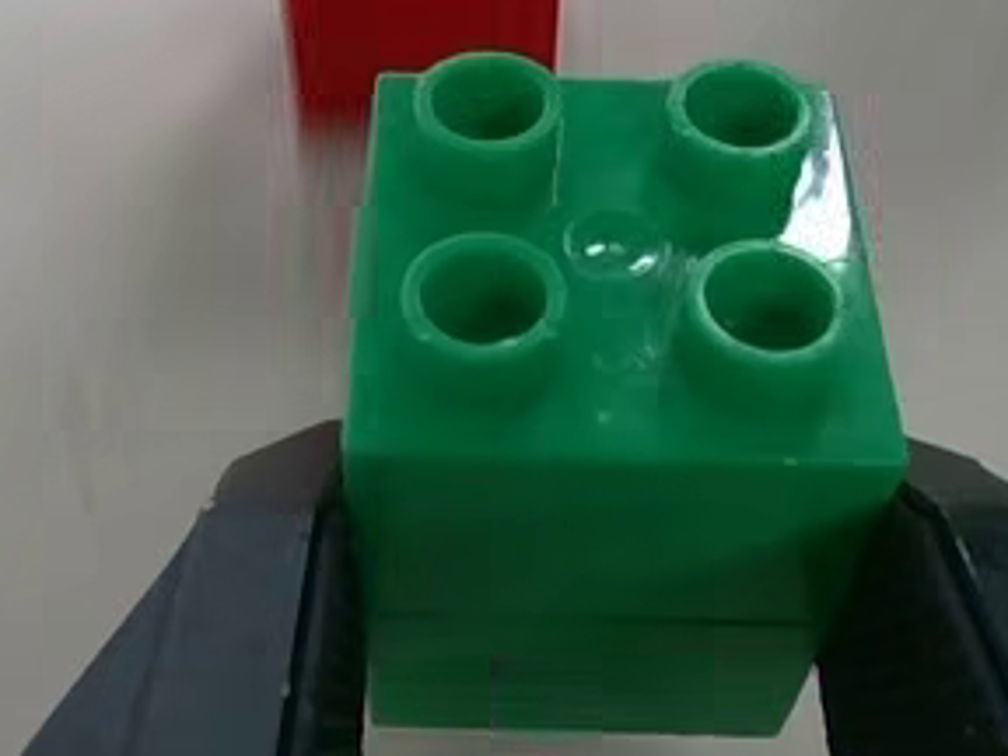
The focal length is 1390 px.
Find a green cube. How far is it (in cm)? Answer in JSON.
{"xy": [624, 418], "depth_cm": 8.1}
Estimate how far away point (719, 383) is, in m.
0.080
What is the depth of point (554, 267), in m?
0.084
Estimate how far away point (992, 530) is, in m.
0.078
